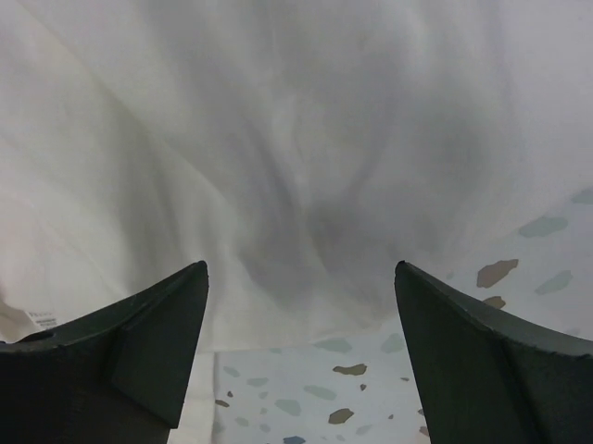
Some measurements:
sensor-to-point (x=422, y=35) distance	122 mm
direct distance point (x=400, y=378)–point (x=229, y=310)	107 mm
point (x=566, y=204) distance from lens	148 mm
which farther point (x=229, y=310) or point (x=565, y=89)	point (x=229, y=310)
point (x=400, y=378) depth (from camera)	212 mm
